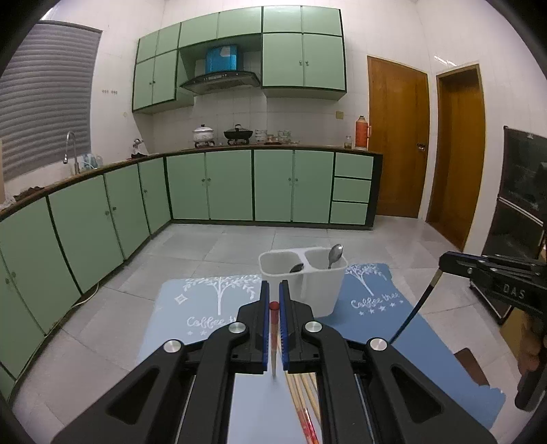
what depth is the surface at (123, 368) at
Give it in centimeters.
The surface at (123, 368) has a depth from the camera of 62.7 cm.
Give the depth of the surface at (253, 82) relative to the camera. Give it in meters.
The z-distance from the camera to the surface at (253, 82) is 1.812 m.
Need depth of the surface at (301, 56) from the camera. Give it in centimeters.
The surface at (301, 56) sits 141.9 cm from the camera.
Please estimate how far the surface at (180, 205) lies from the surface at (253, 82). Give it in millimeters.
The direct distance between the surface at (180, 205) and the surface at (253, 82) works out to 1542 mm.
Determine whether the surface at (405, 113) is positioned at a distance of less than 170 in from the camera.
yes
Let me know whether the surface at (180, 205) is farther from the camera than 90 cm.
yes
